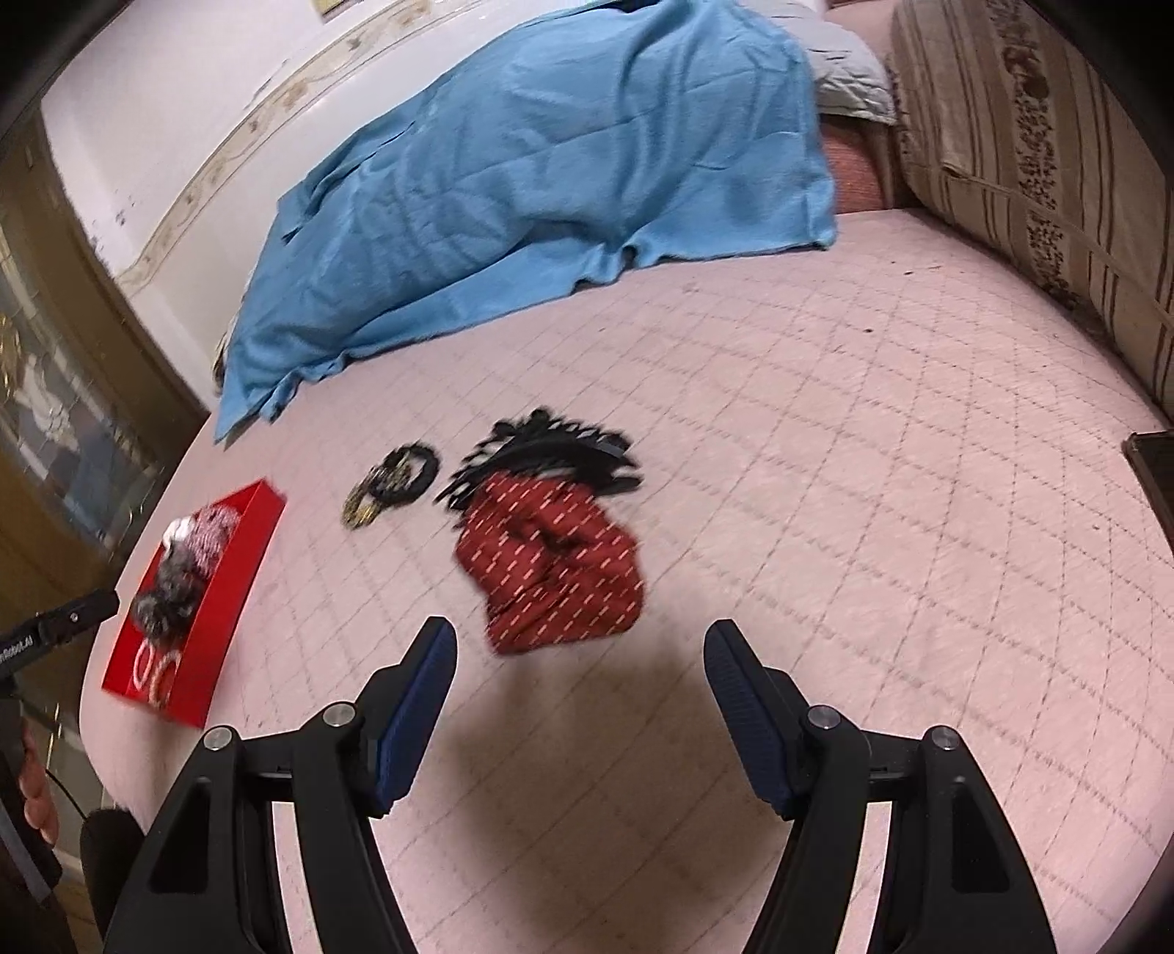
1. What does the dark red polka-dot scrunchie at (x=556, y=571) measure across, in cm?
7.4 centimetres
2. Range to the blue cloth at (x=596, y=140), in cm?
35.5 centimetres from the camera.
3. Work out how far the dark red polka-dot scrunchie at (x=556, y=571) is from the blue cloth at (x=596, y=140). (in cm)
About 44.4 centimetres.
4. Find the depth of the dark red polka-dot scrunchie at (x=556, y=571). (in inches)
Somewhere near 7.3 inches.
